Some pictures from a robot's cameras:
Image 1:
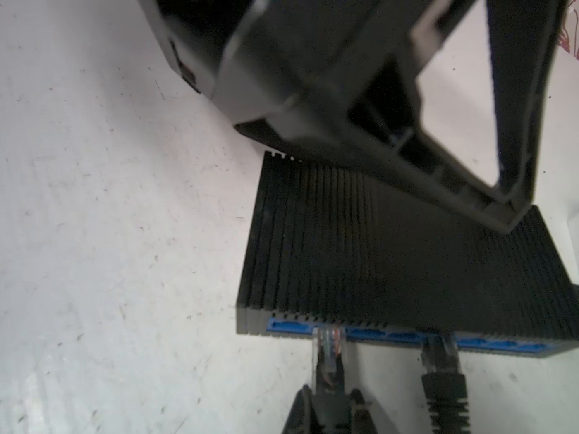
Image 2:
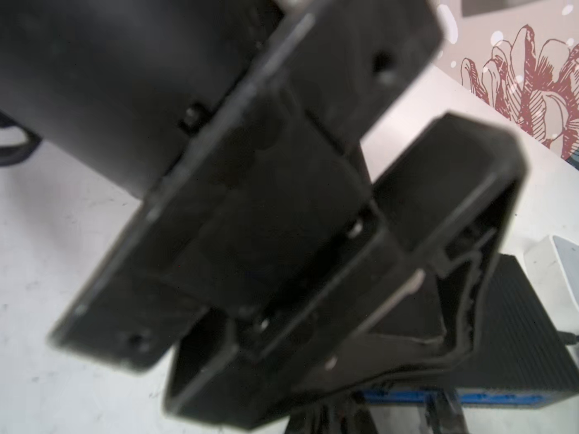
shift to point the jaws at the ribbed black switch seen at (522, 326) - Right 87mm / up 1mm
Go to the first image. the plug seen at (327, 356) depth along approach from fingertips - 7mm
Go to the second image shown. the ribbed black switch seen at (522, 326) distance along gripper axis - 32mm
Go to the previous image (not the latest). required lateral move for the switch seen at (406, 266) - Right
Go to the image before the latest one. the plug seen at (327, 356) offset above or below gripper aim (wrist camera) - Up 13mm
